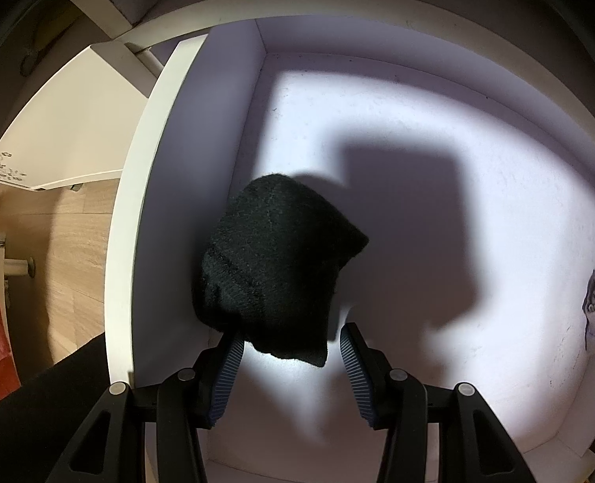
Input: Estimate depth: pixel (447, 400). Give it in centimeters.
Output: 5.8 centimeters
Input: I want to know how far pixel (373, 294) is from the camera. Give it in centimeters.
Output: 14.3 centimeters
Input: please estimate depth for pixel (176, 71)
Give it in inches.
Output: 3.5 inches
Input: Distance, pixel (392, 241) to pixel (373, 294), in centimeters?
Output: 3.5 centimeters
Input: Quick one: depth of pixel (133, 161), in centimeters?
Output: 8.4 centimeters
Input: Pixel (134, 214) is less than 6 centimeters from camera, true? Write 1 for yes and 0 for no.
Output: 0
